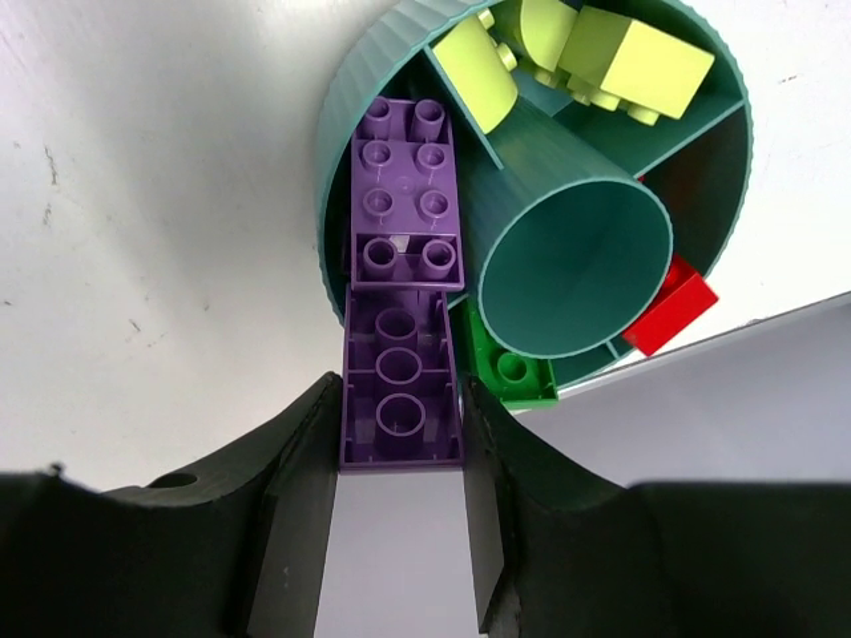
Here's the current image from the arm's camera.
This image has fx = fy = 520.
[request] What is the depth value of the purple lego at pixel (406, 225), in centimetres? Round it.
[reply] 15 centimetres
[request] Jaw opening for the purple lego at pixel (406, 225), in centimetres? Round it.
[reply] 3 centimetres
